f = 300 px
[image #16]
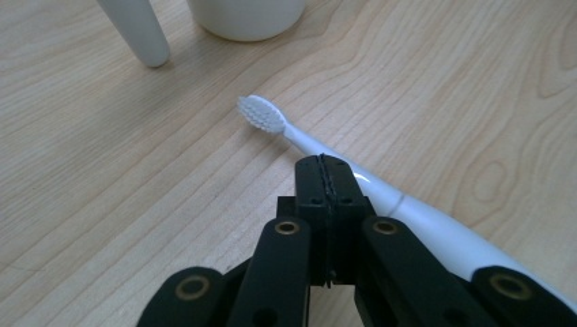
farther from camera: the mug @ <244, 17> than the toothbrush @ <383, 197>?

Yes.

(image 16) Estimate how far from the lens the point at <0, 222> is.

5.0 inches.

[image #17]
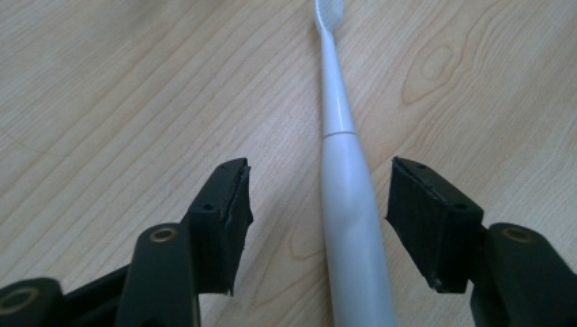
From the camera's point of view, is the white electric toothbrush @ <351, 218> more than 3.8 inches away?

Yes.

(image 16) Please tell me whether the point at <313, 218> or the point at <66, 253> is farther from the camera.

The point at <66, 253>.

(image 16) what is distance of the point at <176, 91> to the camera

6.1 inches.

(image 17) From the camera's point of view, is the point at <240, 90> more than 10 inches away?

No.

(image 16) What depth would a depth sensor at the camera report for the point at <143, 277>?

4.7 inches.

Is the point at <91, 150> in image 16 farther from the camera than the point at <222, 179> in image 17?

Yes.

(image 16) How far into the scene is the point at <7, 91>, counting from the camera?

5.9 inches.

